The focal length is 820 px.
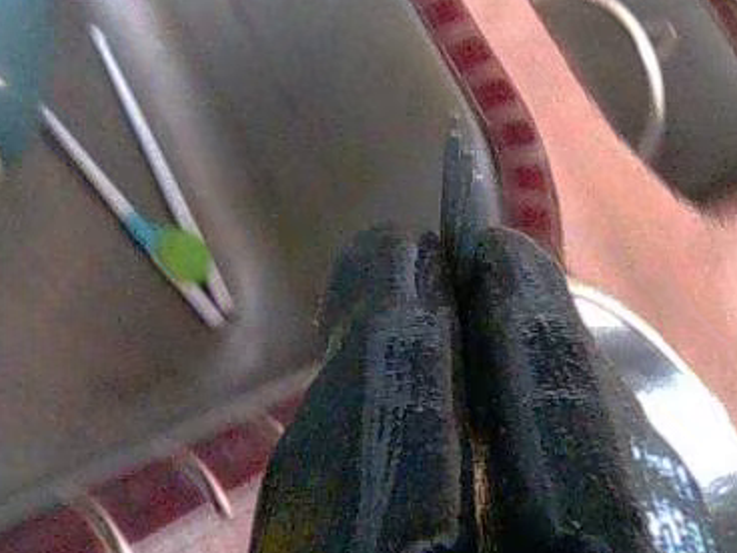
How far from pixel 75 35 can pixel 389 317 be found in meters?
0.349

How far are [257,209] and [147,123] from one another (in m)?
0.067

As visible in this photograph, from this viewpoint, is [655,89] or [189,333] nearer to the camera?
[189,333]

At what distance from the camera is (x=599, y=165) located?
0.325 m

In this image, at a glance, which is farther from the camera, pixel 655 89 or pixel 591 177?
pixel 655 89

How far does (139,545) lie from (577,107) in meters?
0.264

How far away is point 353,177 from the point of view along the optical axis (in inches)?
13.19

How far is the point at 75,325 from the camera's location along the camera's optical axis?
322mm

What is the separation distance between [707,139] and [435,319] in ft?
2.003

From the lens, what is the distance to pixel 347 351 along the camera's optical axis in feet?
0.237

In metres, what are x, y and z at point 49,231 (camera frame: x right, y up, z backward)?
(-0.131, 0.019, -0.330)

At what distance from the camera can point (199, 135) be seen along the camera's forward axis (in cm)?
37.3

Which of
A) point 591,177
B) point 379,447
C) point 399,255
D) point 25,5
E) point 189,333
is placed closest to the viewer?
point 379,447

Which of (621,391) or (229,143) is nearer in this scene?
(621,391)

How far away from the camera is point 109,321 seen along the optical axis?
0.331 m

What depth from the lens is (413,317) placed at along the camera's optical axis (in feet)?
0.242

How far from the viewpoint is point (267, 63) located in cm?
35.3

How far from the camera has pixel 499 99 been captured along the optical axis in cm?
30.2

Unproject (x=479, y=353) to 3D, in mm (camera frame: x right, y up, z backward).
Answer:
(10, -7, -76)

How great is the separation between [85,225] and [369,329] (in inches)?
11.57

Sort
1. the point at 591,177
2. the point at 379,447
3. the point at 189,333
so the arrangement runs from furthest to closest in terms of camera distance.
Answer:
the point at 189,333 → the point at 591,177 → the point at 379,447

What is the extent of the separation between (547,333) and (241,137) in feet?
1.019

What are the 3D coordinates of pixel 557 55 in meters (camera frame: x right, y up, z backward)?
(0.084, 0.099, -0.351)
